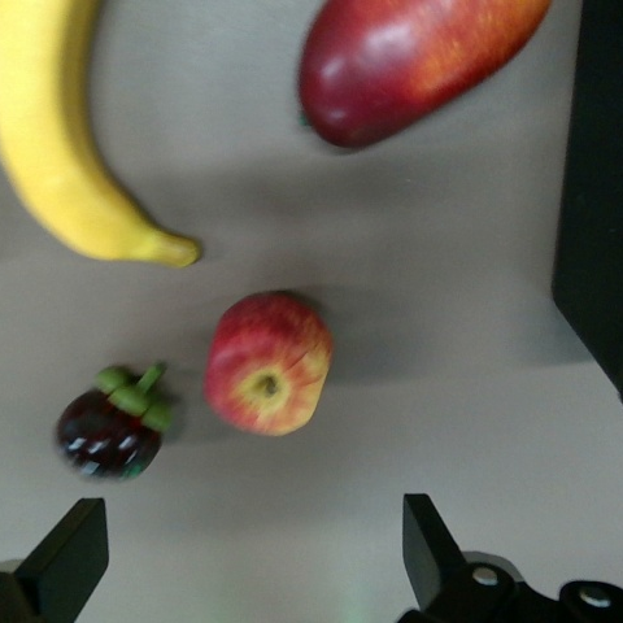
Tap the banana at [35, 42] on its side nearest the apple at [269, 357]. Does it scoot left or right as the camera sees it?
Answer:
Left
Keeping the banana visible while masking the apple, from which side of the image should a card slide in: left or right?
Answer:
Right
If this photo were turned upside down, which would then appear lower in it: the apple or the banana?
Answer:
The banana
